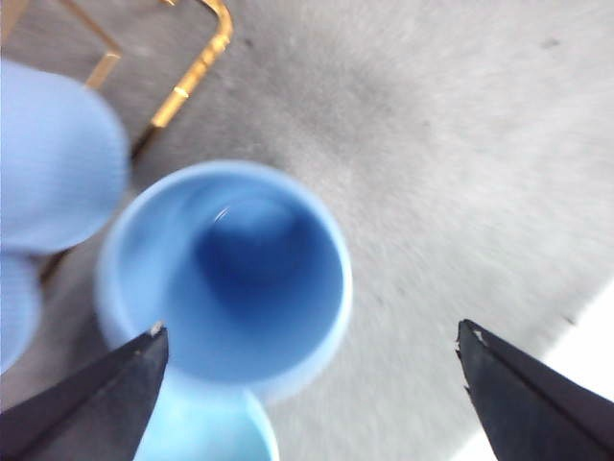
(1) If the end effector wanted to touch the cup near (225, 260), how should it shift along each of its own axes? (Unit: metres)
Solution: 0.052 metres to the left, then 0.033 metres down, then 0.124 metres forward
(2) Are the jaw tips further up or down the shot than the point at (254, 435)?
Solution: up
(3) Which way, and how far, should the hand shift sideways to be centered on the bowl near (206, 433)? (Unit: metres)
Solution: 0.065 metres to the left
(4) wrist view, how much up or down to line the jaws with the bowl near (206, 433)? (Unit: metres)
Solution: 0.133 metres down
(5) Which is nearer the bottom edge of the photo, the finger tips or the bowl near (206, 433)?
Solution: the bowl near (206, 433)
